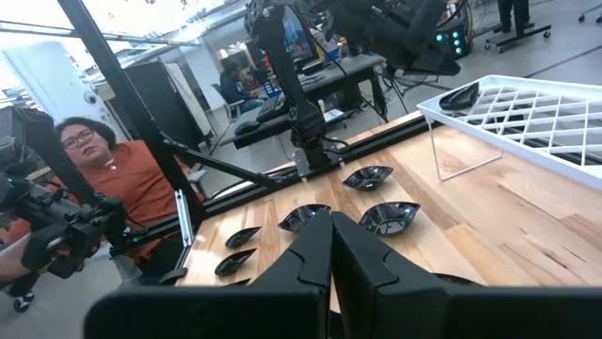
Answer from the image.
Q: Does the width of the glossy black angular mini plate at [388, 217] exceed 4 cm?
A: yes
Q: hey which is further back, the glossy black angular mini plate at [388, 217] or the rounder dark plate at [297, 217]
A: the rounder dark plate
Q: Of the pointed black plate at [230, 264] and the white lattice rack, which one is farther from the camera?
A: the pointed black plate
